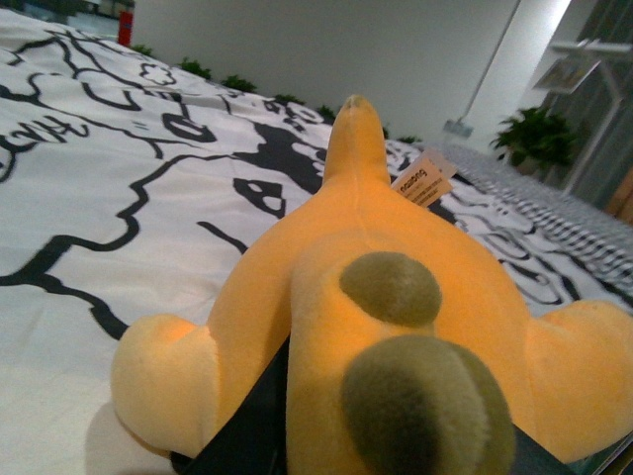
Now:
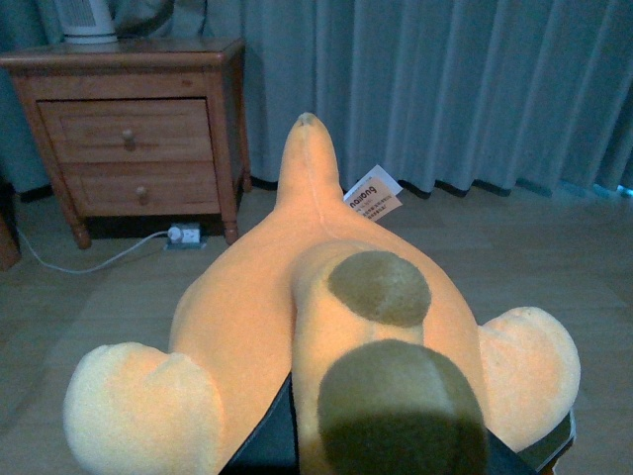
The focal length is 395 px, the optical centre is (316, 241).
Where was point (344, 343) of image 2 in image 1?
moved
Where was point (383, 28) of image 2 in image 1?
hidden
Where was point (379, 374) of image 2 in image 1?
on the gripper
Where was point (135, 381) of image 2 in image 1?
moved
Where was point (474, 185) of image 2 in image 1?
hidden
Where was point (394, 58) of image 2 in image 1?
hidden
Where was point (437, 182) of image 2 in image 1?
hidden
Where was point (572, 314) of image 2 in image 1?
out of view
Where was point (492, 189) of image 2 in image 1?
hidden
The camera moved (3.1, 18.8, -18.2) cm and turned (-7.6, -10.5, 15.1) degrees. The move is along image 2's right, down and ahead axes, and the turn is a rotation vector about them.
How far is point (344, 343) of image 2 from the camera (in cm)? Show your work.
Same point in image 1: it moved, so can't triangulate
Depth by eye ≈ 7.2 cm
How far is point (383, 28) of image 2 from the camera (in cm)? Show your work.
Same point in image 1: hidden, so can't triangulate
Depth by eye ≈ 114.1 cm
